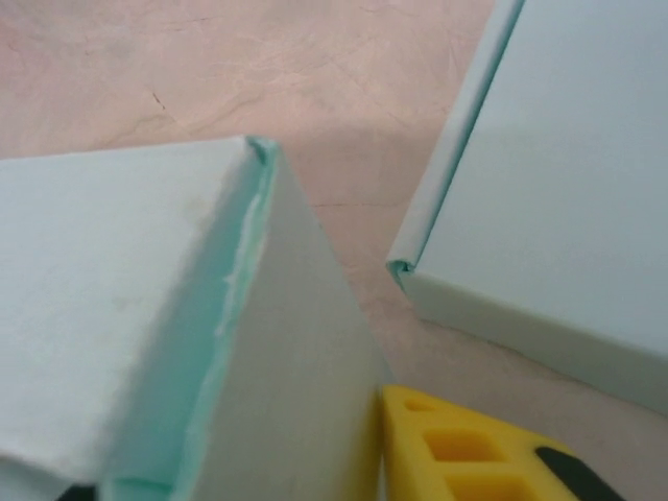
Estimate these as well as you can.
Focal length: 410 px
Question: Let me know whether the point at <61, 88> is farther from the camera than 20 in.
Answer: No

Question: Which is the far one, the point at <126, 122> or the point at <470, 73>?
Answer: The point at <126, 122>

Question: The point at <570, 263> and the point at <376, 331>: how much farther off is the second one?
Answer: 2.0 in

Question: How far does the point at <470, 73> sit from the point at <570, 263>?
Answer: 2.3 in

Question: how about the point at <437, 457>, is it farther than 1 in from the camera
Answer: Yes

